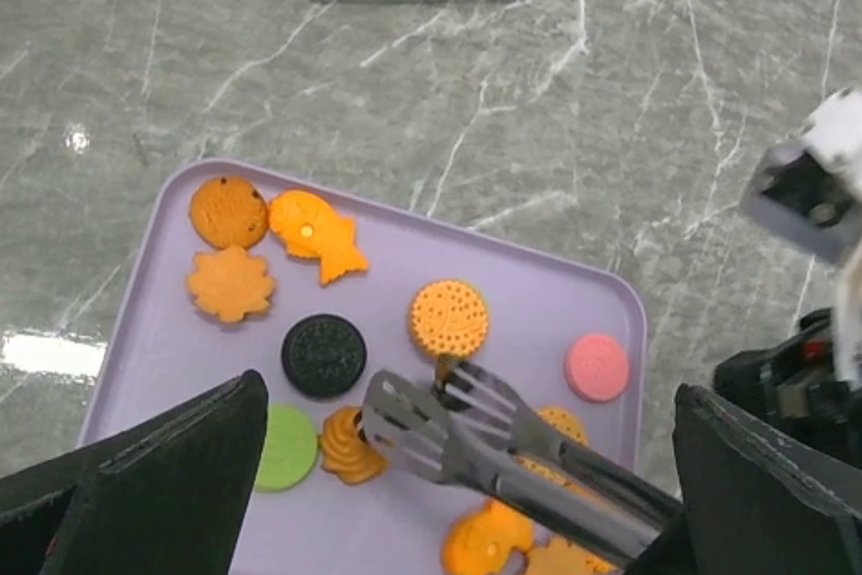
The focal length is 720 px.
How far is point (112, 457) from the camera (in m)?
0.098
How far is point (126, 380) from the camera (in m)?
0.358
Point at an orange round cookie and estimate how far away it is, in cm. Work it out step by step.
Pixel: (448, 311)
Endpoints: (409, 318), (488, 318)
Span in the image = 488 - 409 = 79 px
Physical span ≈ 4.7 cm
Distance from the camera = focal length * physical span / span in the image = 720 * 4.7 / 79 = 42.8 cm
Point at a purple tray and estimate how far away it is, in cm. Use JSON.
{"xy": [325, 539], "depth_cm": 37.5}
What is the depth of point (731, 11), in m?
0.618
